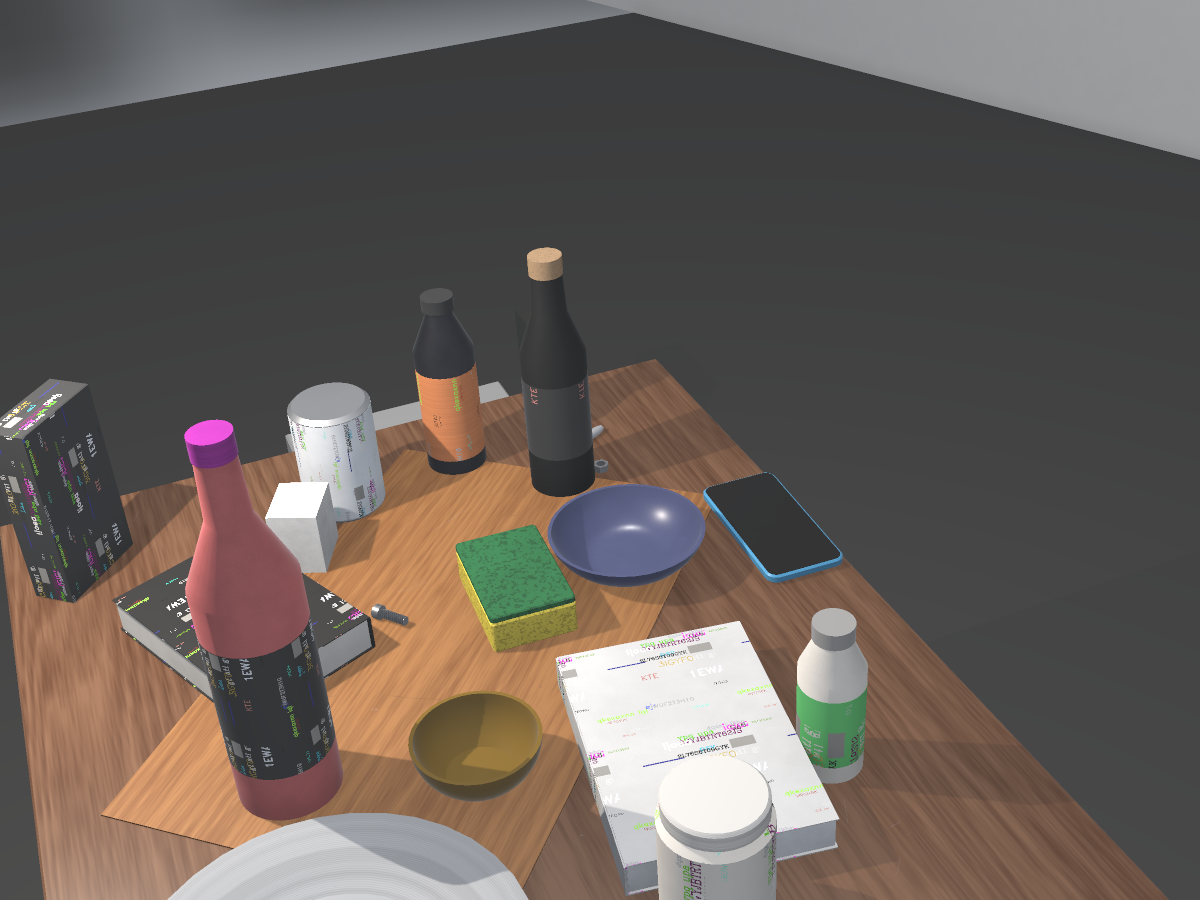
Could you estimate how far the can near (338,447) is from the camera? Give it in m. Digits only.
1.31
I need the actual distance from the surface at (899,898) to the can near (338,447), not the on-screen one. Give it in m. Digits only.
0.62
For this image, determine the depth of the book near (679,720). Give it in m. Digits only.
1.08
